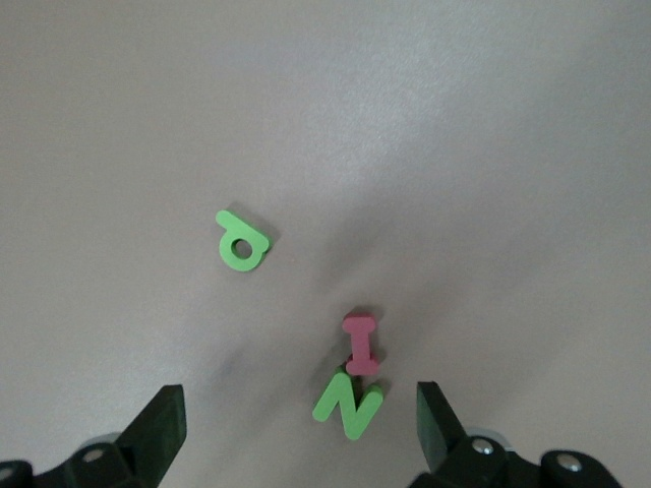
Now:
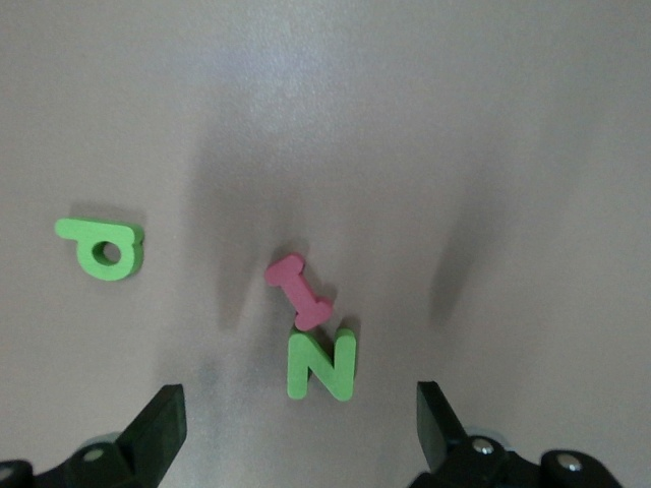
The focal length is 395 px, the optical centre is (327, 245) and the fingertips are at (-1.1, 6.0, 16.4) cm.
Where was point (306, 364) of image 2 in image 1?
[337, 398]
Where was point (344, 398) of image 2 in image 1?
[352, 437]
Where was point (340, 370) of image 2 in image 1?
[359, 416]
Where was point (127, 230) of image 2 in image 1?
[264, 239]
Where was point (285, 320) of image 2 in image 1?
[337, 357]
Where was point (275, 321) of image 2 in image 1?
[329, 354]
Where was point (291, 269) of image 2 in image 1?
[365, 327]
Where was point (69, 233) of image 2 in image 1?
[224, 222]
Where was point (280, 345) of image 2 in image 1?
[324, 372]
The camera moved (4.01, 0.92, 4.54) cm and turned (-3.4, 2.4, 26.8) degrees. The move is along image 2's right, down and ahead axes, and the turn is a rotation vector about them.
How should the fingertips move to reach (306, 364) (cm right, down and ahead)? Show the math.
Same point in image 1: (337, 398)
Lens distortion: small
Without the rotation = (337, 398) rotated by (3.4, -2.4, -26.8) degrees = (382, 355)
Disparity in x = 382 - 306 = 76 px
Pixels from centre = 382 - 327 = 55 px
Depth = (focal length * move right - pixels from centre * move ahead) / disparity = (395 * 4.01 - 55 * 4.54) / 76 = (1583.95 - 249.7) / 76 = 1334.25 / 76 = 17.6 cm
Right of the camera = (x - centre x) * depth / focal length = (306 - 327) * 17.6 / 395 = -0.9 cm
Down from the camera = (y - centre y) * depth / focal length = (364 - 245) * 17.6 / 395 = 5.3 cm
From the fingertips = (right, down, depth) - fingertips = (-0.9, 5.3, 17.6) - (-1.1, 6.0, 16.4) = (0.2, -0.7, 1.2) cm
Would closing now pinch that exact spot? maybe
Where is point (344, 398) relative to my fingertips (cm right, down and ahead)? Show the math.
Same point in image 1: (352, 437)
Lens distortion: small
Without the rotation = (352, 437) rotated by (3.4, -2.4, -26.8) degrees = (412, 382)
Disparity in x = 412 - 344 = 68 px
Pixels from centre = 412 - 327 = 85 px
Depth = (focal length * move right - pixels from centre * move ahead) / disparity = (395 * 4.01 - 85 * 4.54) / 68 = (1583.95 - 385.9) / 68 = 1198.05 / 68 = 17.6 cm
Right of the camera = (x - centre x) * depth / focal length = (344 - 327) * 17.6 / 395 = 0.8 cm
Down from the camera = (y - centre y) * depth / focal length = (398 - 245) * 17.6 / 395 = 6.8 cm
From the fingertips = (right, down, depth) - fingertips = (0.8, 6.8, 17.6) - (-1.1, 6.0, 16.4) = (1.9, 0.8, 1.2) cm
Would closing now pinch that exact spot? maybe
